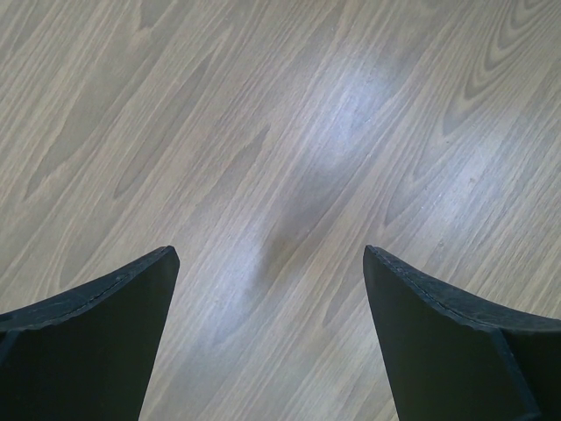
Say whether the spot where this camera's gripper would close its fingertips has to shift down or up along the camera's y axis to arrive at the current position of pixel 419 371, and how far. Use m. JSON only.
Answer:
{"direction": "down", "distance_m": 0.025}

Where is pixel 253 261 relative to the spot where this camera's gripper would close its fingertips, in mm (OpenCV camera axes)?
(-19, 23, 144)

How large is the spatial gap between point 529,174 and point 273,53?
0.24 m

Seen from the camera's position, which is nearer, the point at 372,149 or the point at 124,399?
the point at 124,399

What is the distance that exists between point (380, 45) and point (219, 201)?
7.60 inches

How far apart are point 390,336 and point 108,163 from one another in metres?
0.29

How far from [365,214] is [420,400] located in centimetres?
20.6

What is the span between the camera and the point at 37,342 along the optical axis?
0.07m

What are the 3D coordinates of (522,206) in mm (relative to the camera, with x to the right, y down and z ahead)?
(196, -7, 277)

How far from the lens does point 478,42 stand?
28.6cm

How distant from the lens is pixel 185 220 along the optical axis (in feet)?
0.99

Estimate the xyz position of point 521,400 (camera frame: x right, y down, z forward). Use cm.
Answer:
(4.0, 3.1, 5.6)

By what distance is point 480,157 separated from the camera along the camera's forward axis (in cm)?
28.1

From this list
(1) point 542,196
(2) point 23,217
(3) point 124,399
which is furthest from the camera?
(2) point 23,217

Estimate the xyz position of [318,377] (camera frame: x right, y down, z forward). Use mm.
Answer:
(30, 135, 285)

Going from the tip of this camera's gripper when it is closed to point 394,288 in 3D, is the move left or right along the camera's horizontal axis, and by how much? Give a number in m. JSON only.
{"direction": "right", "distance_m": 0.041}

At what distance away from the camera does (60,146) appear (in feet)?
1.03

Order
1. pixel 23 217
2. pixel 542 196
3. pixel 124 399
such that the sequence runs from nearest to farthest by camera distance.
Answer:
pixel 124 399
pixel 542 196
pixel 23 217

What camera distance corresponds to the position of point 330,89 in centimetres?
29.4

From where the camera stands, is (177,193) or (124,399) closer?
(124,399)

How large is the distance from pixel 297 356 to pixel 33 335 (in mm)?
250

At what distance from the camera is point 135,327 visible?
108mm

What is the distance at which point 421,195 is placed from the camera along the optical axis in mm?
284

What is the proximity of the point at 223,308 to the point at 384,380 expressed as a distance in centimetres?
14.7

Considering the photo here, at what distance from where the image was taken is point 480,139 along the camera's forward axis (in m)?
0.28

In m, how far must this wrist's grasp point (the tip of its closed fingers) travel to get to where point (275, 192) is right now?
0.15
